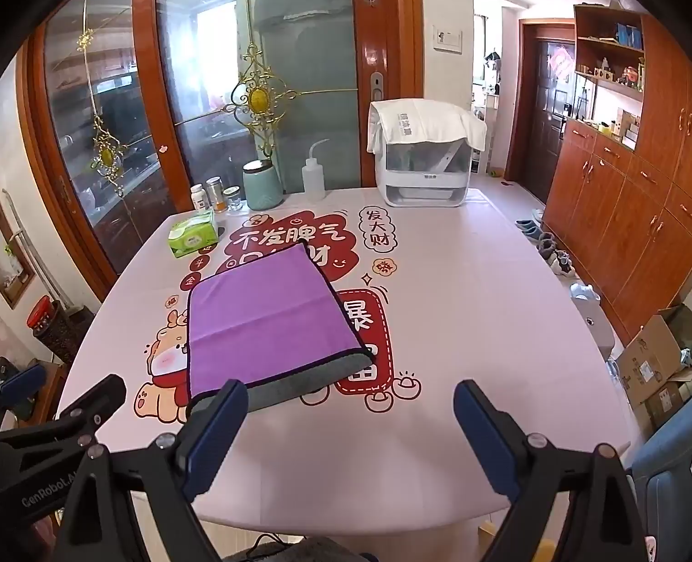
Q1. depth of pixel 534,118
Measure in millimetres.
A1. 2221

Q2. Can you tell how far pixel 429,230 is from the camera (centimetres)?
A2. 67

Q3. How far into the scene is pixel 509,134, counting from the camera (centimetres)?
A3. 260

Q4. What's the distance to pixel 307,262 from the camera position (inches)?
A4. 23

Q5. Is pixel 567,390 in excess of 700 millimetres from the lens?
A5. No.

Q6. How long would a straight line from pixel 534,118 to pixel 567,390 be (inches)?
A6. 130

